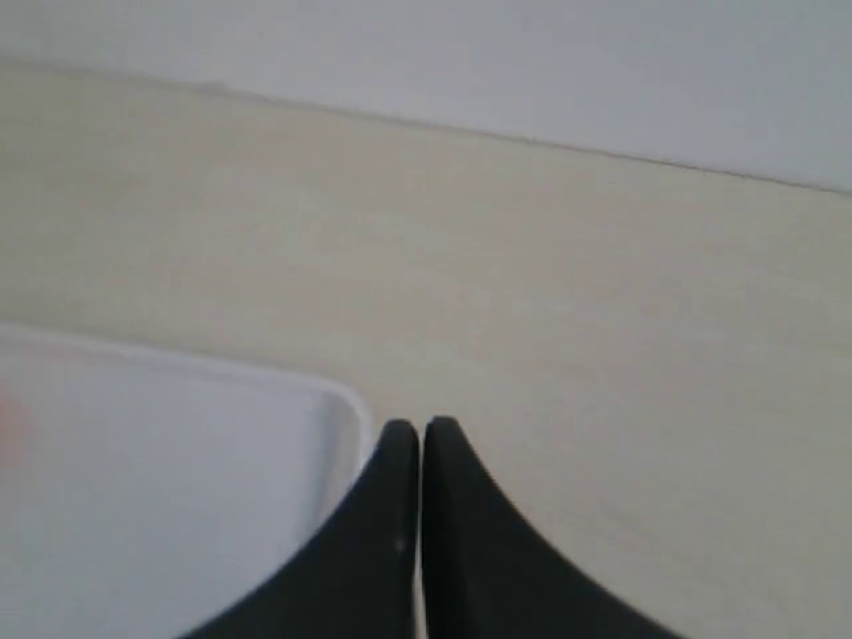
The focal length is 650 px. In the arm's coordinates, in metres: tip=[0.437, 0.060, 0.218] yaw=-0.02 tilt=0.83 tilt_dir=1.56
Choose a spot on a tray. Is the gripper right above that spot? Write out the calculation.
Tray: at (160, 479)
Spot straight below the gripper: (412, 567)
Error right in the picture ~ -0.129 m
Error up in the picture ~ 0.039 m
Picture right, in the arm's axes = (cos(yaw), sin(yaw)) = (cos(-0.02), sin(-0.02)) = (1.000, -0.020)
Picture up, in the arm's axes = (-sin(yaw), cos(yaw)) = (0.020, 1.000)
Move = error right * picture right + error up * picture up = -0.129 * (1.000, -0.020) + 0.039 * (0.020, 1.000) = (-0.128, 0.042) m
Target = tip + move = (0.437, 0.060) + (-0.128, 0.042) = (0.309, 0.102) m
Distance to move = sqrt((-0.128)**2 + 0.042**2) = 0.135 m
Lined up (within 0.02 m)? 0.135 >= 0.02, so no
